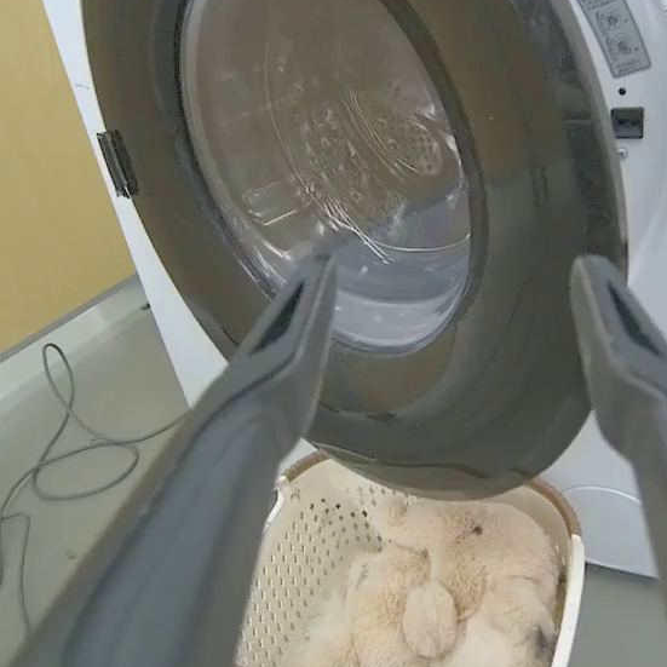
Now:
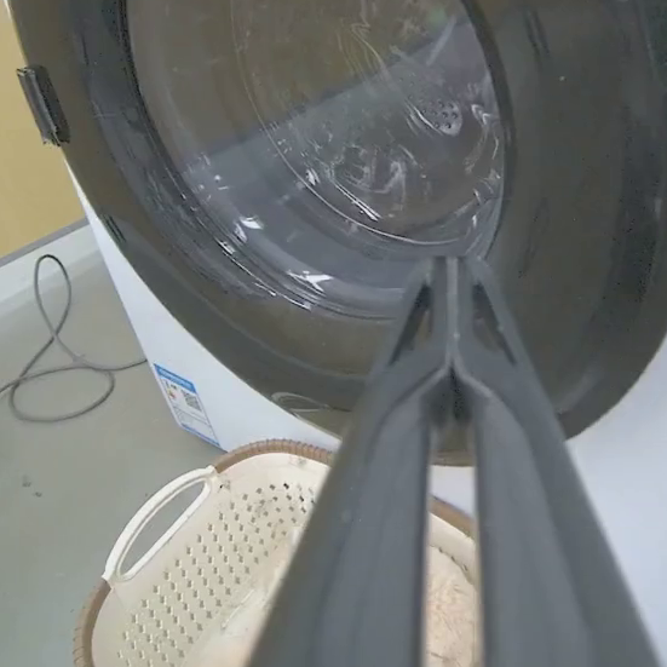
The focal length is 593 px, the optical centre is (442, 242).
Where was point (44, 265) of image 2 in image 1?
[49, 353]
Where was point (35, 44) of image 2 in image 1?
[112, 109]
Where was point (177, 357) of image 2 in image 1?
hidden
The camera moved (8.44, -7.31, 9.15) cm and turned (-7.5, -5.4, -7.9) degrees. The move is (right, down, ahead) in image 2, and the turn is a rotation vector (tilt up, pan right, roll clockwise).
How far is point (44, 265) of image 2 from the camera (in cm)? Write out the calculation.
Same point in image 1: (49, 353)
Lens distortion: too large to triangulate
Depth by eye ≈ 112.2 cm
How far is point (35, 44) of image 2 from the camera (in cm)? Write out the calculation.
Same point in image 1: (112, 109)
Lens distortion: too large to triangulate
Depth by eye ≈ 43.1 cm
